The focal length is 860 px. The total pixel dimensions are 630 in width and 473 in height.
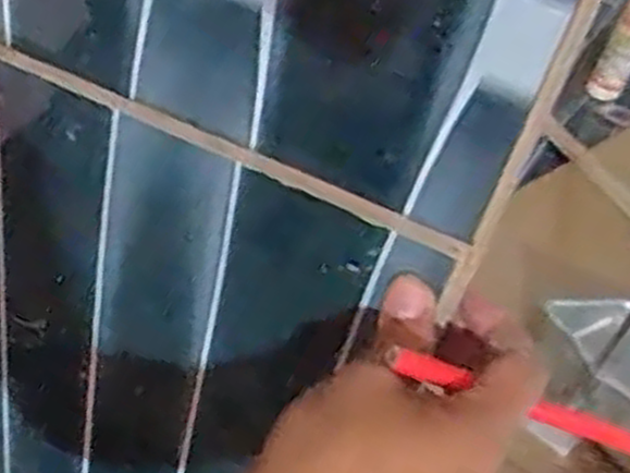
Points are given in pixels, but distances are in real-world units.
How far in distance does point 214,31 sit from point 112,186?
96 millimetres

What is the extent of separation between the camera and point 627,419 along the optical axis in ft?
3.010

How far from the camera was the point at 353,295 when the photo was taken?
1.265ft

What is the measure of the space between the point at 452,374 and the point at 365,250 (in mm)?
64

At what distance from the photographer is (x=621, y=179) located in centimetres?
142.2

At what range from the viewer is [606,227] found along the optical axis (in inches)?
50.42

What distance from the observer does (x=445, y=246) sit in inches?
14.09

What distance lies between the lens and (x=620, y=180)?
1422 millimetres

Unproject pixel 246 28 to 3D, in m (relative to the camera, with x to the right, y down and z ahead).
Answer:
(-0.030, -0.084, 0.362)

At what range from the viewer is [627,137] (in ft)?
4.946

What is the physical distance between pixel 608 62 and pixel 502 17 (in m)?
1.330

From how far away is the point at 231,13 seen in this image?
0.360 m

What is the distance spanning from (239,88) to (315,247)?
0.251ft

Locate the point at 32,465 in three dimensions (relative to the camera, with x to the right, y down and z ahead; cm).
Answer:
(-20.1, 16.3, 57.7)

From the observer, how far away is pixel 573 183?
1.336 meters

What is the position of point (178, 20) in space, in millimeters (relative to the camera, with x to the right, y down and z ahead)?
(-59, -92, 371)
